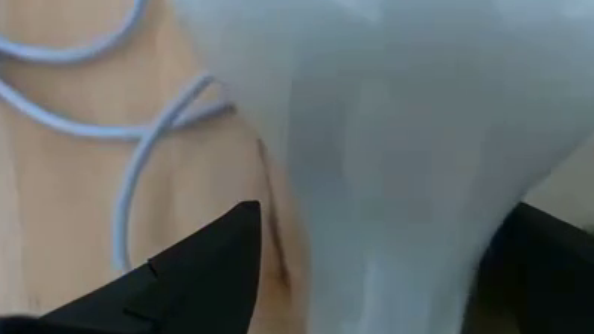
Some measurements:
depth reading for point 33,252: 138 mm
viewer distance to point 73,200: 140 mm
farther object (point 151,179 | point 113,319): Point 151,179
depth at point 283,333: 130 mm
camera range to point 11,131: 144 mm
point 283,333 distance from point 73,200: 68 mm
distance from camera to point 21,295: 137 mm
